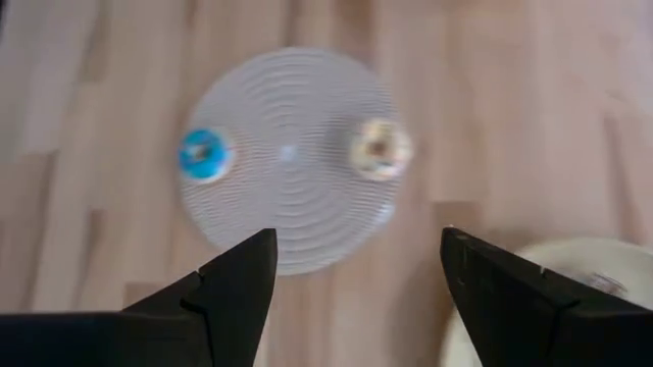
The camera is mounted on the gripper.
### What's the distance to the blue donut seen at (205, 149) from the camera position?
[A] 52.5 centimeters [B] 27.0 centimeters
[B] 27.0 centimeters

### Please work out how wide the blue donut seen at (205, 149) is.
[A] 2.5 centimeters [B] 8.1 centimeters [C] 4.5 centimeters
[C] 4.5 centimeters

